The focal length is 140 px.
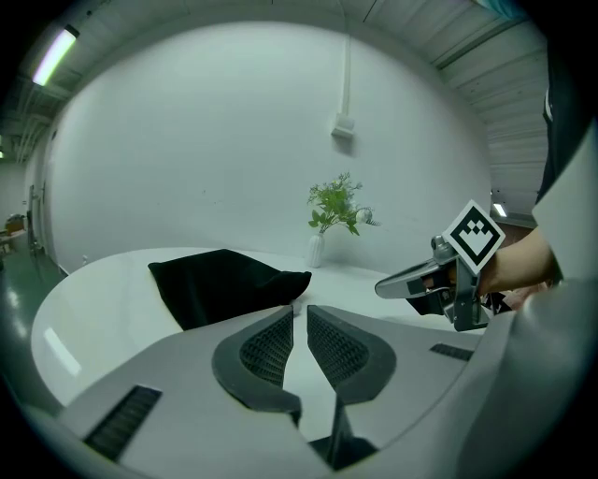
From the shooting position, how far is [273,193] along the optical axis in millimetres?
551

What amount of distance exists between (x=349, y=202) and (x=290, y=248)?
306 mm

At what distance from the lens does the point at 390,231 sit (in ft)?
2.128

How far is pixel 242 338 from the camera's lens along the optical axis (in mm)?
61

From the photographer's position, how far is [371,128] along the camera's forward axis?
543mm

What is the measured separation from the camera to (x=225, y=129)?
473mm

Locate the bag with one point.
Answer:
(219, 281)

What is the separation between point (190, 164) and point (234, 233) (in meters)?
0.371

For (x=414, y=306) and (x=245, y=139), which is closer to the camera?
(x=414, y=306)

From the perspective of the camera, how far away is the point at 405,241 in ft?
2.211

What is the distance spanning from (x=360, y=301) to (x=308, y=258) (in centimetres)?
23.8

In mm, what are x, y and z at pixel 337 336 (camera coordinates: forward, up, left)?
(73, -59, -23)

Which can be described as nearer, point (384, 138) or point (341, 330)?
point (341, 330)

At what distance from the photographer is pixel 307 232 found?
59.7 cm

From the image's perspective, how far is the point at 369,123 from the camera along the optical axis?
536 millimetres

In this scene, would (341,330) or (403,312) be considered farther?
(403,312)

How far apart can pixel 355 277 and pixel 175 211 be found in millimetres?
806

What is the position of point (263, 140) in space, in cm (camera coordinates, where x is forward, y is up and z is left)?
(50.5, 40.1, 14.7)
